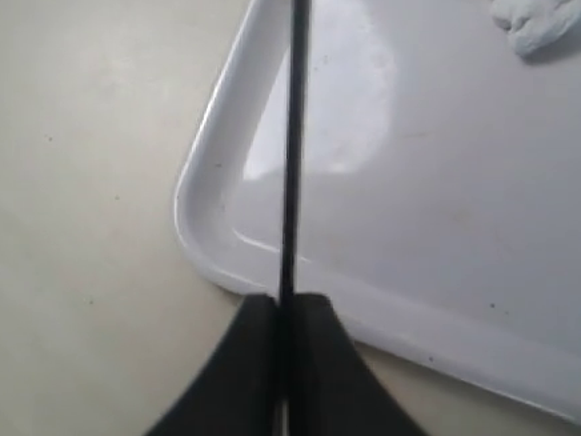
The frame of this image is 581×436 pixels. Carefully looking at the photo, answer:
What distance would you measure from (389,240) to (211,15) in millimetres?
116

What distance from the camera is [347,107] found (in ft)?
0.76

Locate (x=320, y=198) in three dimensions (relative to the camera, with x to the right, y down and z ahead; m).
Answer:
(0.010, -0.007, 0.228)

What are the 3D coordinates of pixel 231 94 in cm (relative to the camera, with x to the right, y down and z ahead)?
(-2.2, -4.6, 24.2)

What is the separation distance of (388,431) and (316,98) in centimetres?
17.3

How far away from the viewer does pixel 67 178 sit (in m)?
0.26

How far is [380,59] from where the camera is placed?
0.23 m

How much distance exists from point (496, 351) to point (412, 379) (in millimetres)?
27

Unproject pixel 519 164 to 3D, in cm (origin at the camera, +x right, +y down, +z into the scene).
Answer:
(7.3, -1.7, 21.1)

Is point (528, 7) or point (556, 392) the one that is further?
point (528, 7)

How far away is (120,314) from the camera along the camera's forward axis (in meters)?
0.24

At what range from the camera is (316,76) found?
238 millimetres

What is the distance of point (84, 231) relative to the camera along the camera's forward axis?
0.25 metres

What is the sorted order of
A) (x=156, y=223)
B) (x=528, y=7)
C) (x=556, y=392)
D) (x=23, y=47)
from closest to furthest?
(x=556, y=392), (x=528, y=7), (x=156, y=223), (x=23, y=47)

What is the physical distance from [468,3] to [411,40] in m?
0.02

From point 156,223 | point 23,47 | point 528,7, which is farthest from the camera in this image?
point 23,47

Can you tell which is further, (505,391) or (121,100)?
(121,100)

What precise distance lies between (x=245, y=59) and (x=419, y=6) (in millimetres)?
66

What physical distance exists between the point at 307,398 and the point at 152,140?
184 millimetres

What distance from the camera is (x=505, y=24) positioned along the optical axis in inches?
8.64

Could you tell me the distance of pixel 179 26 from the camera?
26.0cm

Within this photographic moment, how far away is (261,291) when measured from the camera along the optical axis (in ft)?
0.73

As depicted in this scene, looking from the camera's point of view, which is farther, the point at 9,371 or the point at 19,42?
the point at 19,42
